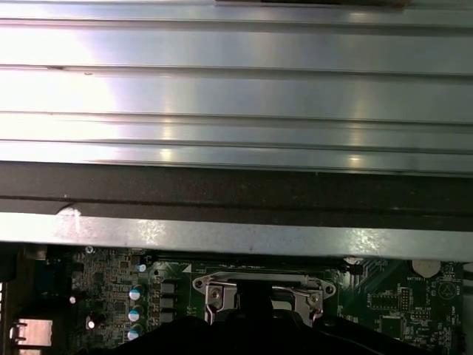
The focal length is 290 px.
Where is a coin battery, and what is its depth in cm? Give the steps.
Location: (423, 268)
Edge pixels: (413, 269), (440, 269)
Apparent span = 440 - 413 = 27 px
Physical span ≈ 1.9 cm
Distance from the camera = focal length * physical span / apparent span = 290 * 1.9 / 27 = 20.4 cm
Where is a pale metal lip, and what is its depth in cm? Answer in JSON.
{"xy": [244, 238], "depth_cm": 6.6}
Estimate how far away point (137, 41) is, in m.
0.24
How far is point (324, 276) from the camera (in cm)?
21.1
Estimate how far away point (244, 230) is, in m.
0.07
